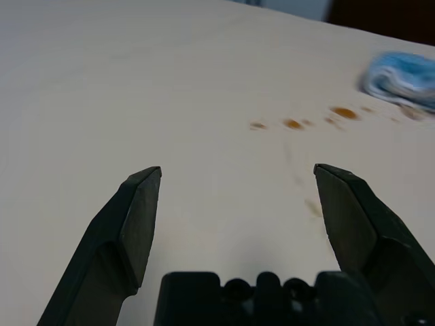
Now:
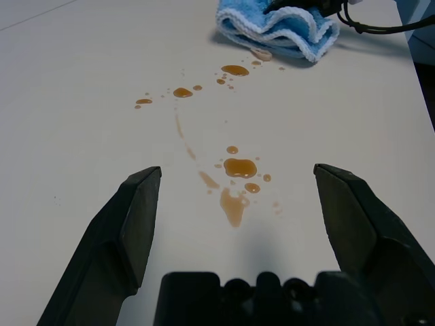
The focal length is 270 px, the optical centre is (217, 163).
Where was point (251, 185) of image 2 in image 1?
hidden
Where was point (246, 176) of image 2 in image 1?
hidden
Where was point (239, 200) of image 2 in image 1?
hidden
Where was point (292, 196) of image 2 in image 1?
hidden
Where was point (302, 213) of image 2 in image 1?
hidden
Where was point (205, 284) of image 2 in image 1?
on the gripper
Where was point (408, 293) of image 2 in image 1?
on the gripper
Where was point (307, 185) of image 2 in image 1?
hidden
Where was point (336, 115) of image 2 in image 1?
out of view
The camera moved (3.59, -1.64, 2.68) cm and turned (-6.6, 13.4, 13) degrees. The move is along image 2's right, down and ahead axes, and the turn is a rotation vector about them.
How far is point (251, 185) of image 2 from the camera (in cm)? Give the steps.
Match in image 1: hidden, so can't triangulate
Estimated depth ~ 22.2 cm
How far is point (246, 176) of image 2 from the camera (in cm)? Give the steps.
Match in image 1: hidden, so can't triangulate
Estimated depth ~ 22.9 cm
